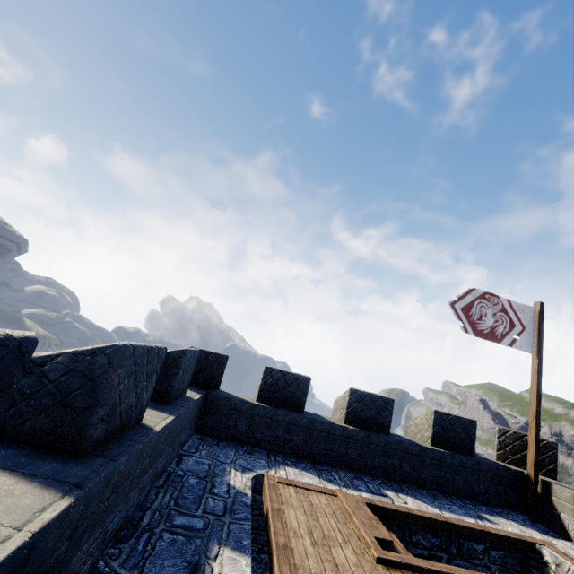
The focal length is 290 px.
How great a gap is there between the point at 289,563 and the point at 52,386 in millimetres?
3222

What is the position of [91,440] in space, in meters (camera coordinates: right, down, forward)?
(-1.69, 1.33, 2.47)

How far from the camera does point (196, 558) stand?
10.1 ft

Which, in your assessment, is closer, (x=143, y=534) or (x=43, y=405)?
(x=43, y=405)

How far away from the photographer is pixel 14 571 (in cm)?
142

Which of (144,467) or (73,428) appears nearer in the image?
(73,428)

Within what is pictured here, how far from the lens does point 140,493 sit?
352 cm

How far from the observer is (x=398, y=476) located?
7.50 m

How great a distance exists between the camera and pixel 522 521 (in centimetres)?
700

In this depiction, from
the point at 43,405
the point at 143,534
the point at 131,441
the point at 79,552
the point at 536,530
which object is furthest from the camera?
the point at 536,530

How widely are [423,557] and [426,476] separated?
2.03 metres

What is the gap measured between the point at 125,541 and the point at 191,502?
3.81 ft

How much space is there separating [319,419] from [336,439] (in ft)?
2.12

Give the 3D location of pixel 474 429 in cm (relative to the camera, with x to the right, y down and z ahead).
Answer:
(543, 411, 829)

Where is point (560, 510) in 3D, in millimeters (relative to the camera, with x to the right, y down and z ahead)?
(6545, 5345, 6855)

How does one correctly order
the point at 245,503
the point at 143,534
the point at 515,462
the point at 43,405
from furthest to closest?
the point at 515,462, the point at 245,503, the point at 143,534, the point at 43,405

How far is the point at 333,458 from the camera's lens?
7406 mm

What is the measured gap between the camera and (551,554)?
219 inches

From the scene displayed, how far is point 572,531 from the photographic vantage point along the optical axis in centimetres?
654

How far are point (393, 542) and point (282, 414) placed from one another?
362 centimetres

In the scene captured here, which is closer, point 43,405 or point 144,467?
point 43,405

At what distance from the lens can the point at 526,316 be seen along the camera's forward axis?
8469 millimetres

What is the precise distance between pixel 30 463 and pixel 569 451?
107 m
